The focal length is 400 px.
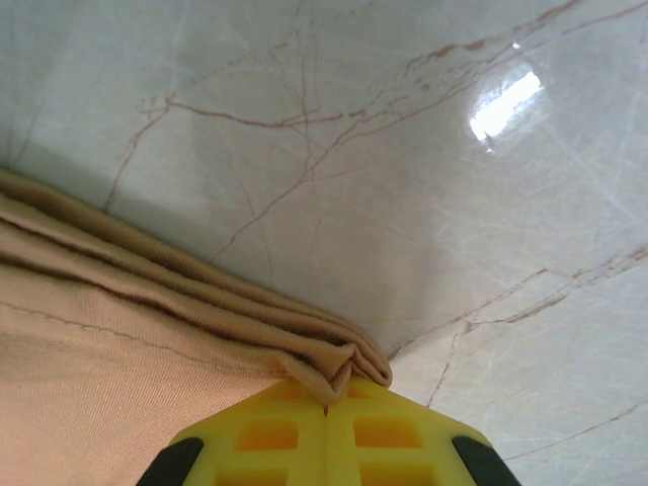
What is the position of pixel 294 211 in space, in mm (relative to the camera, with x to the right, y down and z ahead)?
(-4, -6, 66)

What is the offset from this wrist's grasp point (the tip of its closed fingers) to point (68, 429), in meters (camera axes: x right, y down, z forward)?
(-0.068, 0.014, 0.012)

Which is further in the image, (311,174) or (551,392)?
(551,392)

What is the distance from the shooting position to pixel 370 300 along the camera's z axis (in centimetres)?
7.9

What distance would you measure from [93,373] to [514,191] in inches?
3.64

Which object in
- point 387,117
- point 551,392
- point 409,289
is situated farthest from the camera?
point 551,392

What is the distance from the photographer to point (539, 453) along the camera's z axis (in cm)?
12.0

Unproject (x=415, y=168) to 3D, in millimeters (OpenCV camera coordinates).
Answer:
(15, -12, 61)

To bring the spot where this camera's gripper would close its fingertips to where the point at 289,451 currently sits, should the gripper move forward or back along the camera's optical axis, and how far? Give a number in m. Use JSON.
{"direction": "back", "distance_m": 0.033}

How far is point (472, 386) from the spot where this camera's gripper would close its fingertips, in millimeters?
36

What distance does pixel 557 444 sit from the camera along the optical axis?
116mm

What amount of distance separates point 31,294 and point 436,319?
7.7cm

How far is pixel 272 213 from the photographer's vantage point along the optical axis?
6.6 cm

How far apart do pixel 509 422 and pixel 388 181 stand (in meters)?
0.085

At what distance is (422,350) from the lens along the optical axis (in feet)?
0.291

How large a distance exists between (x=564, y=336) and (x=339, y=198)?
0.198ft

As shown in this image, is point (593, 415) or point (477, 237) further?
point (593, 415)

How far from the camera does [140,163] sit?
61 mm

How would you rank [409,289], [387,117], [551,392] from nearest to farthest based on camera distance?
[387,117], [409,289], [551,392]

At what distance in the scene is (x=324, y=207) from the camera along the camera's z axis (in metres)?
0.065

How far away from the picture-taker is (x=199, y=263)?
0.071 m

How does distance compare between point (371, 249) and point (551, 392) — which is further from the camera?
point (551, 392)

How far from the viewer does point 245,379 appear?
0.278 feet

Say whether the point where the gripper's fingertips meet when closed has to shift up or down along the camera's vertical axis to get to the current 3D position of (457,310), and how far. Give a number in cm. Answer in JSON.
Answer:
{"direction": "up", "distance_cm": 2.2}

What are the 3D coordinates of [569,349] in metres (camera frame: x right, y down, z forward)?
(0.056, 0.024, 0.088)

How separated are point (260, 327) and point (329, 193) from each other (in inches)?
1.16
